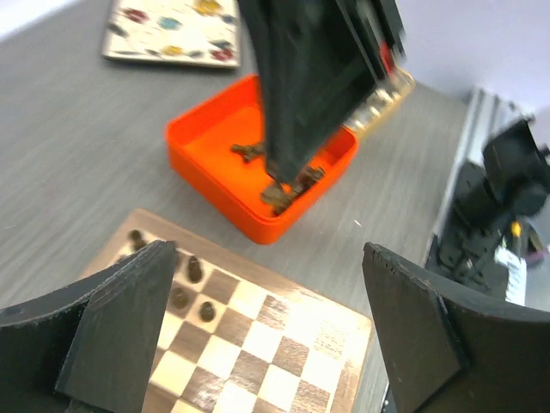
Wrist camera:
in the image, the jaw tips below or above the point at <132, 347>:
above
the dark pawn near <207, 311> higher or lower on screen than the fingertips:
lower
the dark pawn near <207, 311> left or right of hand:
left
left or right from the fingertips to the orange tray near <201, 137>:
left
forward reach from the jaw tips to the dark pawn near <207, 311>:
4.7 cm
